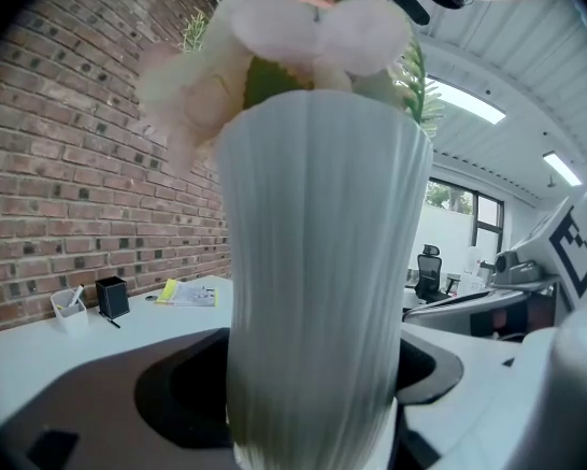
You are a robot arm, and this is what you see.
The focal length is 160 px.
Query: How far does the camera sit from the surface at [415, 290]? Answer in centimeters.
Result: 215.7cm
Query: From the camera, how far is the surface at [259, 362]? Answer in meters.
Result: 0.061m
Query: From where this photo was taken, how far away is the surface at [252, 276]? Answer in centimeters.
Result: 6.6cm
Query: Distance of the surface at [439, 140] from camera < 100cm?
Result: no
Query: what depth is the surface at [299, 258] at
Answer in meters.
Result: 0.060m
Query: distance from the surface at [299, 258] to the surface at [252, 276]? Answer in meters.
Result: 0.022m
